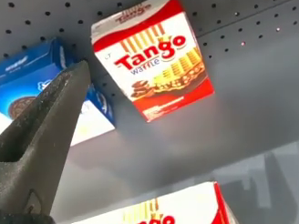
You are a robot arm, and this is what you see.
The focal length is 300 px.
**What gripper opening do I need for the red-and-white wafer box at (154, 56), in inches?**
Close to 4.0 inches.

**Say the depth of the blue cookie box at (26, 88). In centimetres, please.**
Close to 33.2 centimetres.

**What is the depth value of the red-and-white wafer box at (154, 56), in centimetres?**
33.6 centimetres, roughly.

